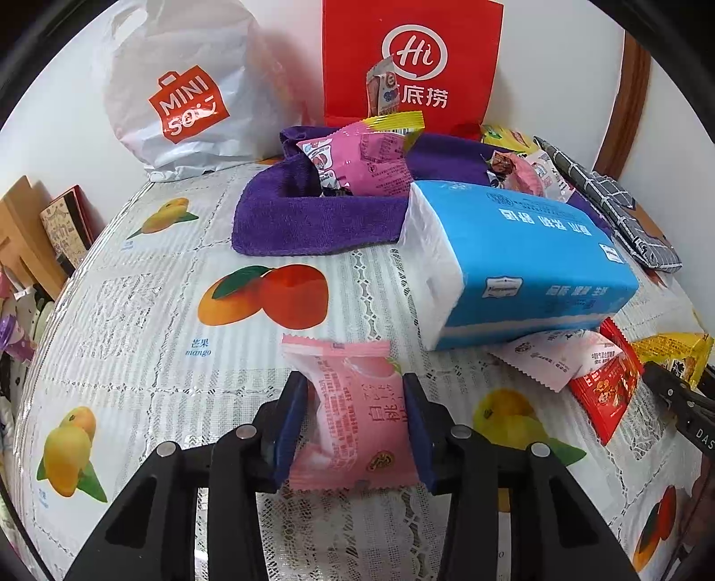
depth of the spot at pixel (142, 379) (cm) ... 11.9
depth of the spot at pixel (368, 166) (cm) ... 16.6
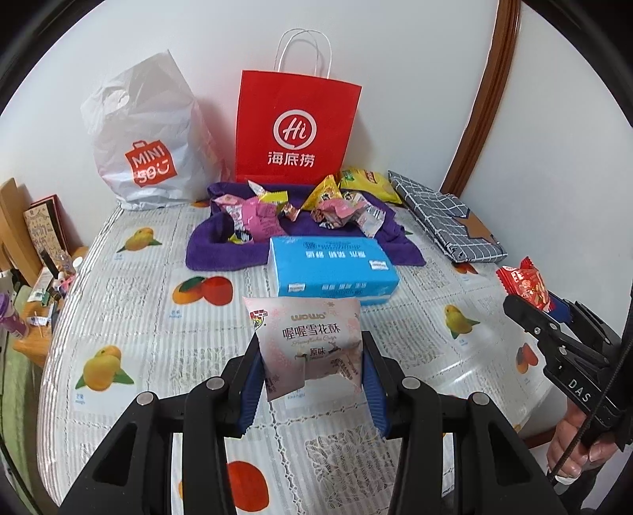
depth of the spot at pixel (230, 417) (cm) ... 6.2
depth of the spot at pixel (291, 457) (cm) ... 17.5
